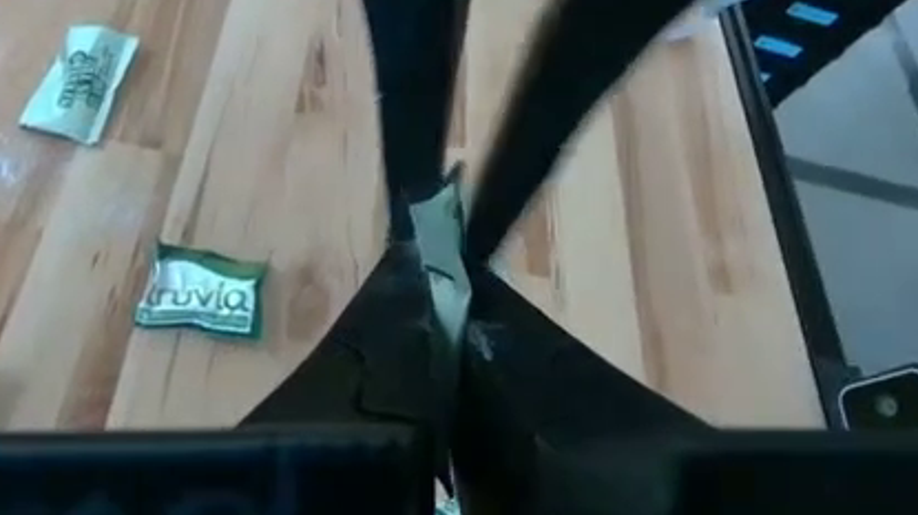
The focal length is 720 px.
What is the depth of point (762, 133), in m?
0.430
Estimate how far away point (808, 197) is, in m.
1.622
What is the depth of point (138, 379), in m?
0.262
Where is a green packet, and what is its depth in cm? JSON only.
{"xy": [204, 286], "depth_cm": 28.2}
